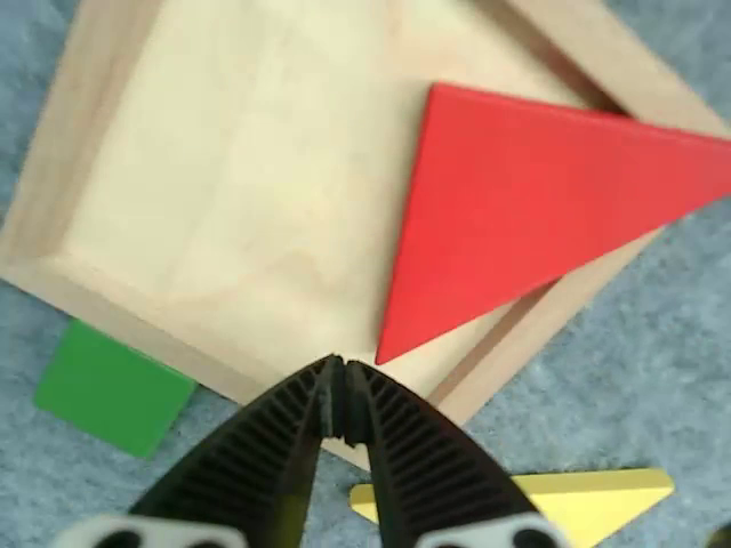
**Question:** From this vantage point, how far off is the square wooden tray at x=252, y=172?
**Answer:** Somewhere near 11.5 centimeters.

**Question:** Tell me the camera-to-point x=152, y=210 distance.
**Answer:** It's 11.9 centimeters away.

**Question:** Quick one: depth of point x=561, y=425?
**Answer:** Estimated at 14.9 centimeters.

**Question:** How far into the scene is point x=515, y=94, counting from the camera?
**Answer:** I'd say 10.6 centimeters.

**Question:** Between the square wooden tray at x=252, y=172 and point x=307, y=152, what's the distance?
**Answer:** Roughly 1.3 centimeters.

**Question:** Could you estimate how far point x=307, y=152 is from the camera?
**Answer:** It's roughly 11.2 centimeters from the lens.

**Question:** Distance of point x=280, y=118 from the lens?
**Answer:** 10.9 centimeters, roughly.

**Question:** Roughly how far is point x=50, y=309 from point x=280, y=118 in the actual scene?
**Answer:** Roughly 8.3 centimeters in a straight line.

